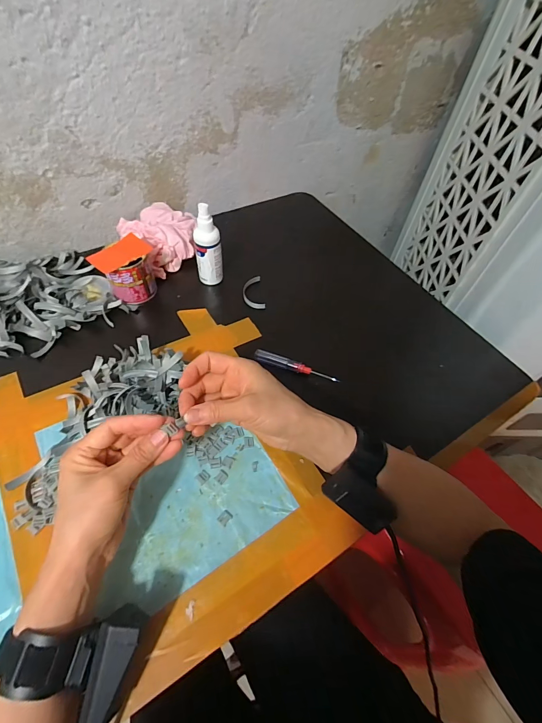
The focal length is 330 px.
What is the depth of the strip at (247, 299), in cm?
54.9
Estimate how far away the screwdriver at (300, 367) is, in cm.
46.6
